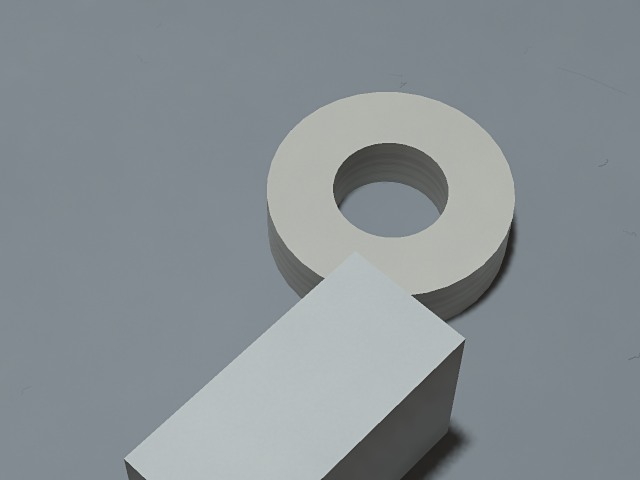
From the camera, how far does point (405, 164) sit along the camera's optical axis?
0.43 m

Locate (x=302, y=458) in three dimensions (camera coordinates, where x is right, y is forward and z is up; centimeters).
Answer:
(-0.4, 33.5, -4.9)

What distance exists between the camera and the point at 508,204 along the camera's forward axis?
411mm

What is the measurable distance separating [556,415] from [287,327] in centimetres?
8.7

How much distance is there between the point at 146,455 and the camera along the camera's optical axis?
1.098 ft

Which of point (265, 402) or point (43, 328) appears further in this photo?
point (43, 328)

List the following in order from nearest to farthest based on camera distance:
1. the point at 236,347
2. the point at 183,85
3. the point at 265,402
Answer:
the point at 265,402 → the point at 236,347 → the point at 183,85

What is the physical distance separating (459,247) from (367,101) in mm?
55

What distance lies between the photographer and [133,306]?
16.29 inches

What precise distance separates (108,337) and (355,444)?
0.326 feet

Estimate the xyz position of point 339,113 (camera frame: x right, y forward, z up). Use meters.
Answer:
(0.006, 0.427, 0.036)

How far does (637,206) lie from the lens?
43.4cm

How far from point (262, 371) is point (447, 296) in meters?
0.07

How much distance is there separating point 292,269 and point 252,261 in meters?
0.02

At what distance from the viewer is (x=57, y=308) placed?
0.41 metres

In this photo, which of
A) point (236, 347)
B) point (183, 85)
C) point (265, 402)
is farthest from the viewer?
point (183, 85)

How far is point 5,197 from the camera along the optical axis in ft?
1.42

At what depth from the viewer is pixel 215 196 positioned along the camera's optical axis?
17.10 inches

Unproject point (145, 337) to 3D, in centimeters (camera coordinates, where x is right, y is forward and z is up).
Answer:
(-4.8, 40.9, -2.7)

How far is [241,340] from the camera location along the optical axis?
40.8 centimetres

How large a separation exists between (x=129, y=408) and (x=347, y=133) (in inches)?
3.88

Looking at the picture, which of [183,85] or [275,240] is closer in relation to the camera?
[275,240]
